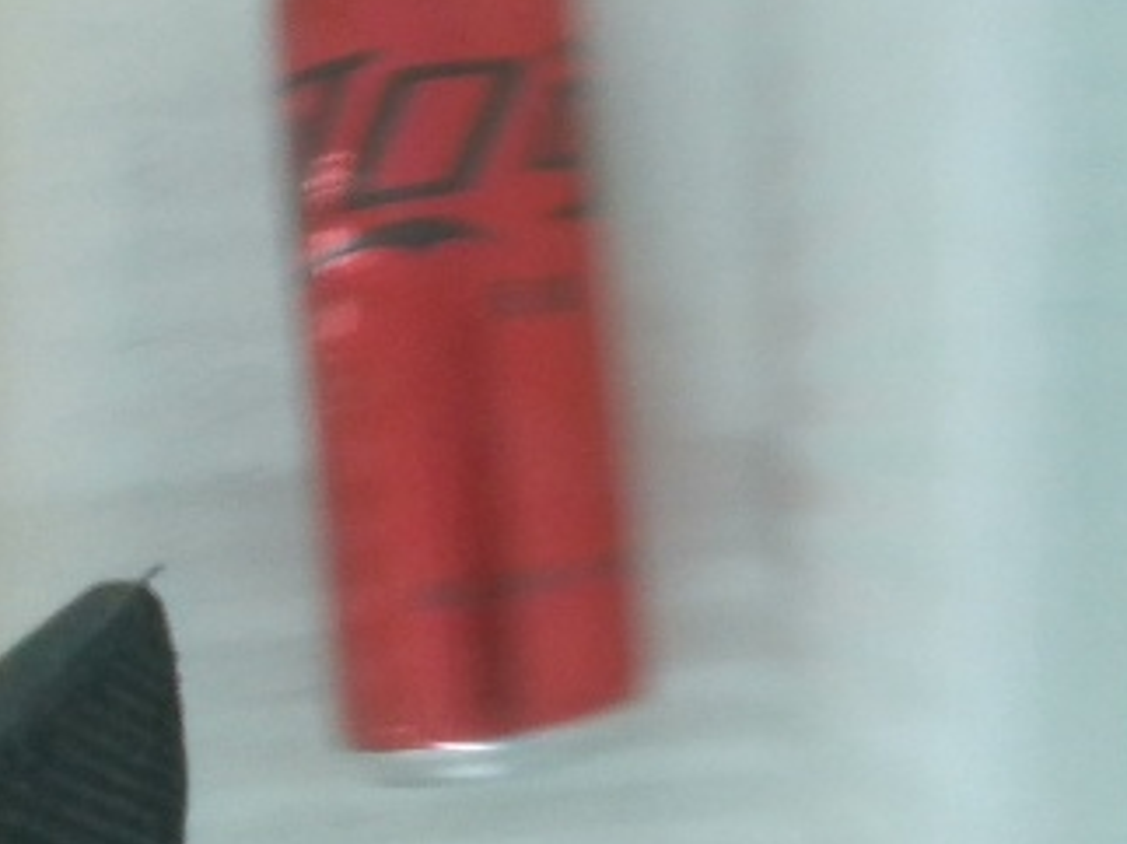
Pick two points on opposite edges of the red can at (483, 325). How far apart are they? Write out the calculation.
True size ≈ 4.6 cm
Opposite edges: (313, 342), (599, 314)
Size in the image = √((599 − 313)² + (342 − 314)²) = 287 px
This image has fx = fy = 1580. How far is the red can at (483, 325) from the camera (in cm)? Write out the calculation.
Distance = focal length × true size / size in the image = 1580 × 4.6 / 287 = 25.3 cm
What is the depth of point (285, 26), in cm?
25.9
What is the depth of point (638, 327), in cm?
31.5
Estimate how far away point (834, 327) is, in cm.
32.0
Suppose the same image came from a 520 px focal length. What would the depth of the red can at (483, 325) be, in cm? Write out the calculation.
Distance = focal length × true size / size in the image = 520 × 4.6 / 287 = 8.3 cm
